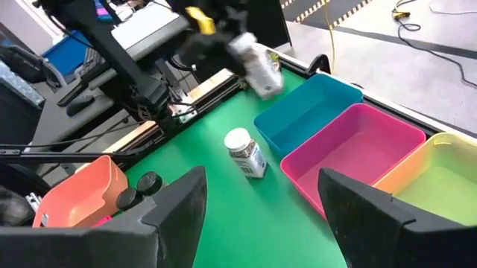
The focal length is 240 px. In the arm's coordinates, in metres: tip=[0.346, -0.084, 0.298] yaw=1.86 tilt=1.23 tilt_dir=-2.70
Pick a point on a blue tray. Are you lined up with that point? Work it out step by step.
Blue tray: pixel (308, 116)
Where the gripper would land if it went straight down: below the picture
Gap right in the picture ~ 0.034 m
Gap up in the picture ~ 0.358 m
Picture right, in the arm's axes = (cos(yaw), sin(yaw)) = (cos(1.86), sin(1.86)) = (-0.285, 0.958)
Picture up, in the arm's axes = (-sin(yaw), cos(yaw)) = (-0.958, -0.285)
Move = gap right * picture right + gap up * picture up = 0.034 * (-0.285, 0.958) + 0.358 * (-0.958, -0.285) = (-0.353, -0.069) m
Target = tip + move = (0.346, -0.084) + (-0.353, -0.069) = (-0.007, -0.153) m
Distance to move = sqrt((-0.353)**2 + (-0.069)**2) = 0.360 m
Lined up (within 0.02 m)? 0.360 >= 0.02, so no
